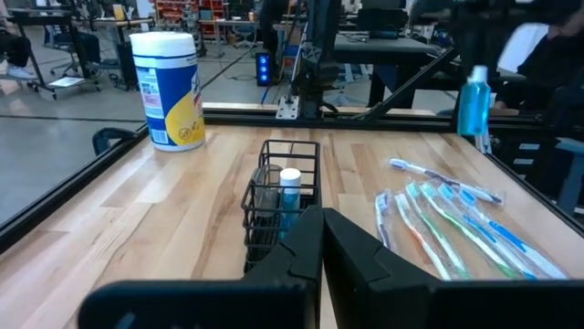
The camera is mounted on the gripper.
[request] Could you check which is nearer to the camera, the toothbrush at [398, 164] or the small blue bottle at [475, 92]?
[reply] small blue bottle
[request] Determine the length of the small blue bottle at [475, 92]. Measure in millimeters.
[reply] 93
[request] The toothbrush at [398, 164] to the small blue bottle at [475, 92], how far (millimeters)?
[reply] 185
